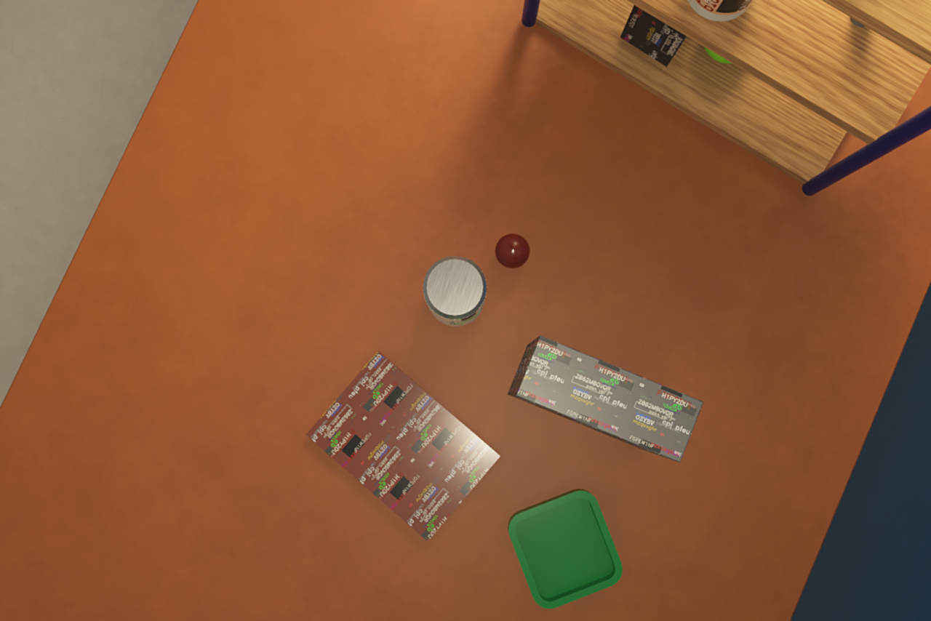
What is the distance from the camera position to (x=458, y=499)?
43.28 inches

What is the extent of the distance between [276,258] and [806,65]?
607 mm

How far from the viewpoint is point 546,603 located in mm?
1079

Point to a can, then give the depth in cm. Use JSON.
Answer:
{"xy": [454, 290], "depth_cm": 100.6}

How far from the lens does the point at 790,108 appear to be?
1.128m

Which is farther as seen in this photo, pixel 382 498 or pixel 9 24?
pixel 9 24

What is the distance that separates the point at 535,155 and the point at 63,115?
111.0 centimetres

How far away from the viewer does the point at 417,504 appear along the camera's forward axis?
1.099m

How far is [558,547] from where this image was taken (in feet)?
3.616

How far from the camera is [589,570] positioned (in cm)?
110.0

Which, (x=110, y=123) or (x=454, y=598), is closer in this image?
(x=454, y=598)

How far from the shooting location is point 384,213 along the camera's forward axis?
3.728 feet

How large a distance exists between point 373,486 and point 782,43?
0.633 m

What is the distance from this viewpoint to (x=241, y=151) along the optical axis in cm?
114.2

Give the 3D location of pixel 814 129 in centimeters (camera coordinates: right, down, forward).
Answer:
(40.3, -20.8, 112.6)

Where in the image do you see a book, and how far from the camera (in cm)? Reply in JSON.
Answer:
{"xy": [403, 446], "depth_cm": 110.4}

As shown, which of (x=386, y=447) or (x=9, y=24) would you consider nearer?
(x=386, y=447)

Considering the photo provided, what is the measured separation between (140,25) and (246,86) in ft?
2.763

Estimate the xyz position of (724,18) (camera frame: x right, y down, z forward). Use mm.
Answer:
(249, -280, 938)
